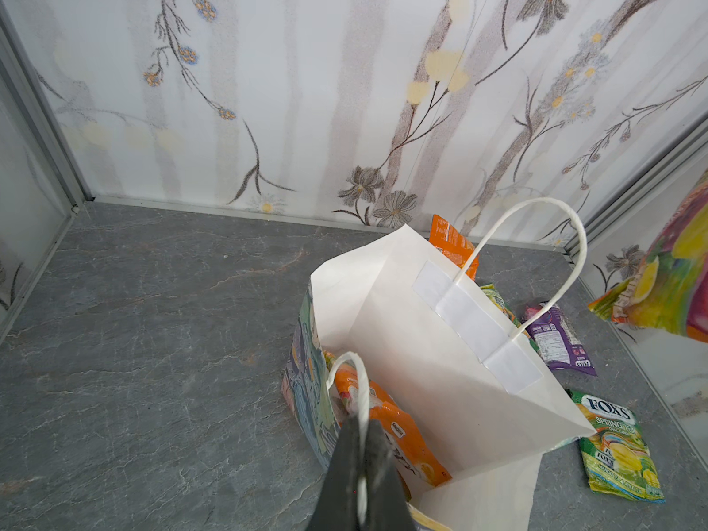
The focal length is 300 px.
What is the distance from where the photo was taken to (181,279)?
0.469m

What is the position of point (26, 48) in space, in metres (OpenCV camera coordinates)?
(-0.402, -0.249, 0.374)

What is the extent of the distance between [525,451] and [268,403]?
30.4cm

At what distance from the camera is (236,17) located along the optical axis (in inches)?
15.22

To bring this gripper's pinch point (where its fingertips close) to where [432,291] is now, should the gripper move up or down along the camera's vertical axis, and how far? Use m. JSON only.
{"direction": "up", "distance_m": 0.027}

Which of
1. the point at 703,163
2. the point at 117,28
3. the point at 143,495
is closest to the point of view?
the point at 143,495

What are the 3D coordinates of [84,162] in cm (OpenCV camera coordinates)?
(-43.8, -15.7, 49.4)

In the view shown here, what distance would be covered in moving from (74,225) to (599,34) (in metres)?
0.861

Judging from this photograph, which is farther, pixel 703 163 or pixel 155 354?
pixel 703 163

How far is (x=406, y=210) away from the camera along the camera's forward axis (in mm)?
681

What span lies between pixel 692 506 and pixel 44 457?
0.932 m

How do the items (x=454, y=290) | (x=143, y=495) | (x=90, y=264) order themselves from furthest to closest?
(x=90, y=264), (x=143, y=495), (x=454, y=290)

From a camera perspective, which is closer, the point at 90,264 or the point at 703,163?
the point at 90,264

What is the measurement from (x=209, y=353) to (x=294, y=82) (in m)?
0.396

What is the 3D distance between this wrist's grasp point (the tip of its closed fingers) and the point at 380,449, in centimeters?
1.8

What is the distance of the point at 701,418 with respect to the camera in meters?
0.559

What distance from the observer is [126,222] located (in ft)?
1.635

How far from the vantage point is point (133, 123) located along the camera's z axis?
0.462m

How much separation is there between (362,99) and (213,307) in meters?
0.392

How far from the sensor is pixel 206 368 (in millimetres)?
406

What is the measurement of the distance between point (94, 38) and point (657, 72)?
2.840 feet

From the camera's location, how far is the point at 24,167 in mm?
437

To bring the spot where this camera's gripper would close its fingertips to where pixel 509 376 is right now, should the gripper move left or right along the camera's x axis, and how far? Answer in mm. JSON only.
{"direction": "right", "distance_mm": 125}

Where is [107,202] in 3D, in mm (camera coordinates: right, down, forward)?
(-416, -100, 512)

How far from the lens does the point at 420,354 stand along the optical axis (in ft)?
1.000

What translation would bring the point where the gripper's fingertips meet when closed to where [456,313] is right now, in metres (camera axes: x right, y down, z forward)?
(0.088, -0.010, 0.163)
